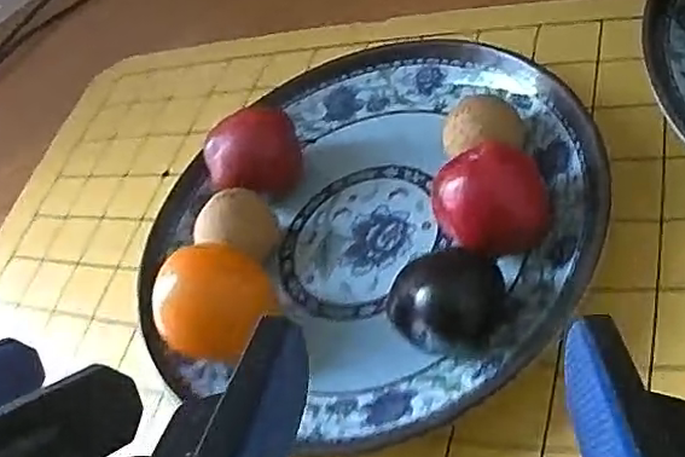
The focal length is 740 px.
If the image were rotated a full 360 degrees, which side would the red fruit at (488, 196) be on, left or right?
right
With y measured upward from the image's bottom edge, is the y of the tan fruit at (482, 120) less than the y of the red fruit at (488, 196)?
no
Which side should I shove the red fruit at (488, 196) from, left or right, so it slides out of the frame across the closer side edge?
left
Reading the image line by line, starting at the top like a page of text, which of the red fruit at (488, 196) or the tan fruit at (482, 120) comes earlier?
the tan fruit
